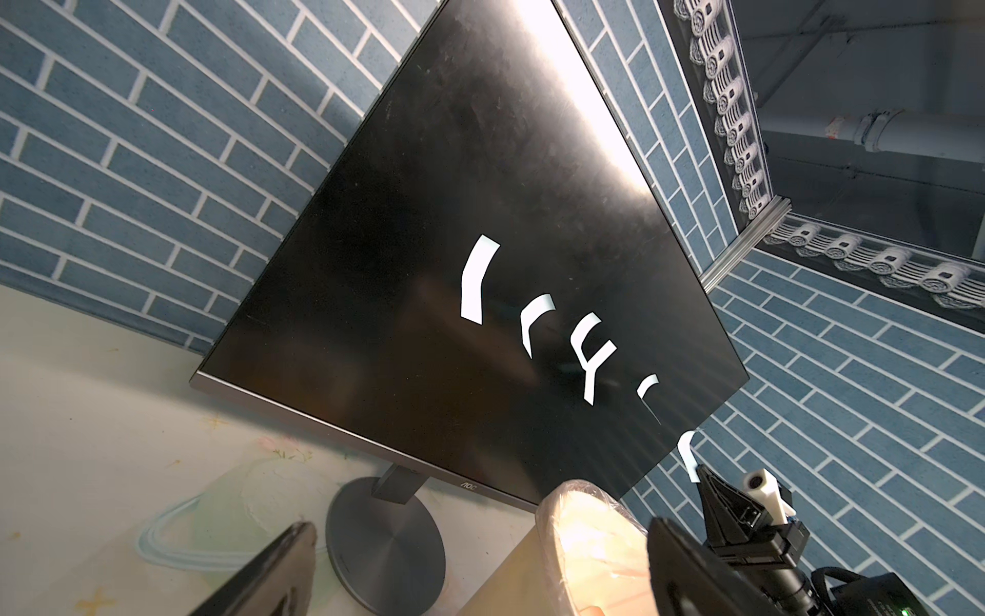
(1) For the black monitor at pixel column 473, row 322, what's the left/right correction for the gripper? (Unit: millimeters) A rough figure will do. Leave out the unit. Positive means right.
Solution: -8
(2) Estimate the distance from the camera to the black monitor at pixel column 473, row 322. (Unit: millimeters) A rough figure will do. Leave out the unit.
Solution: 321
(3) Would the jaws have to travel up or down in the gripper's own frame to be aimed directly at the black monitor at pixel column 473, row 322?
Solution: down
